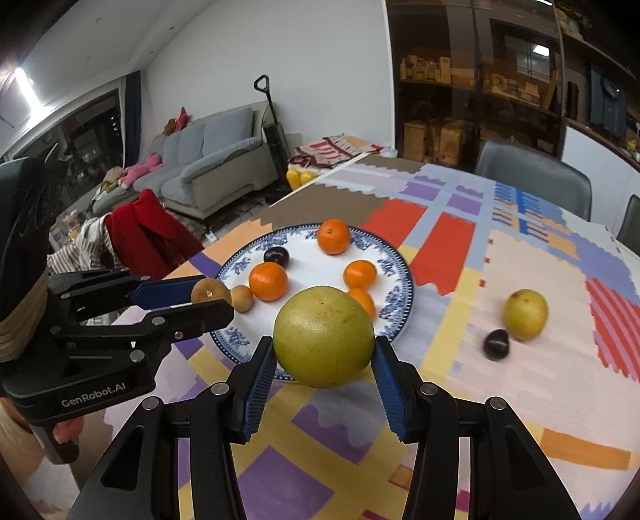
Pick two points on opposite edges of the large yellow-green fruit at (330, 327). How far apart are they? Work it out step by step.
Actual span ≈ 4.2 cm
Edge pixels: (290, 374), (355, 300)
Span in the image = √((355 − 290)² + (374 − 300)²) = 98 px
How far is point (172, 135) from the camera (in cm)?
251.8
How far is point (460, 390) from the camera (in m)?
0.161
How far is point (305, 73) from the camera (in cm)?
134.9
